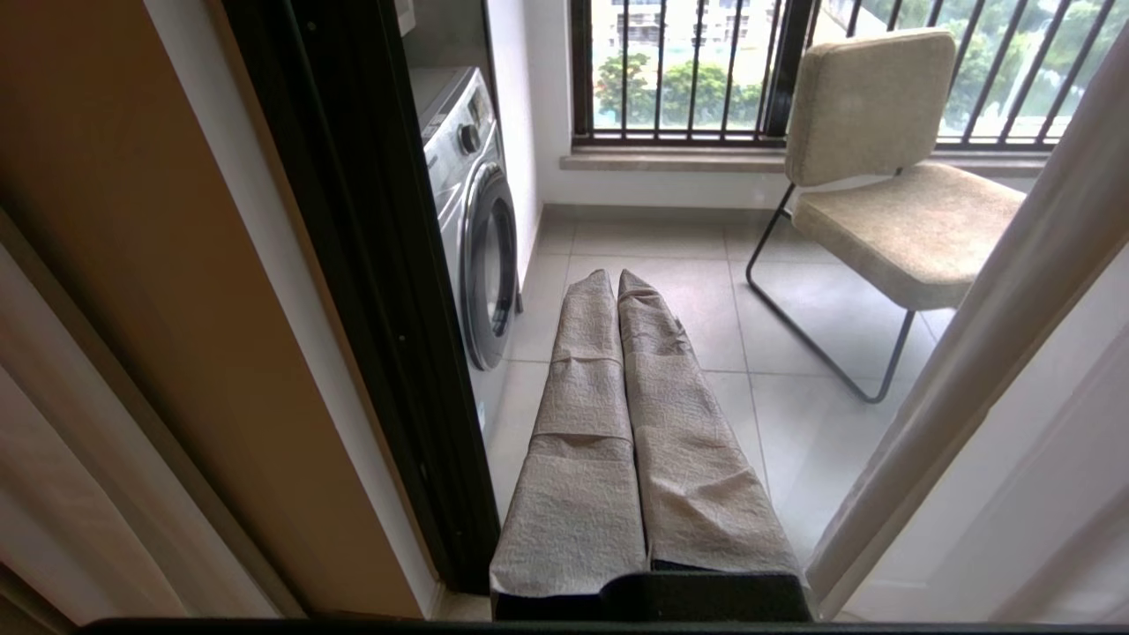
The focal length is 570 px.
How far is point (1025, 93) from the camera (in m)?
1.879
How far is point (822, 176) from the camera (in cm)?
164.5
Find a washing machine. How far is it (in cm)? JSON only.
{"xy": [448, 89], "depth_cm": 118.0}
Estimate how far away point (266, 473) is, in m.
0.787
